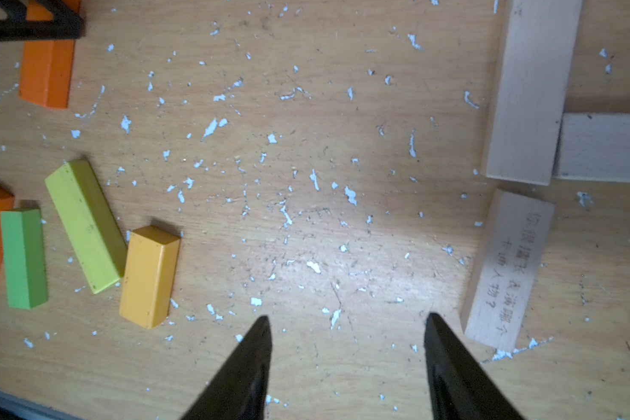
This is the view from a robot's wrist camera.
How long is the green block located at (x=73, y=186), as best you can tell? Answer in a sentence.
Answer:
The object referred to as the green block located at (x=73, y=186) is roughly 89 millimetres long.
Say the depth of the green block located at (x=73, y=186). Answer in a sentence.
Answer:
The camera depth at the green block located at (x=73, y=186) is 208 millimetres.
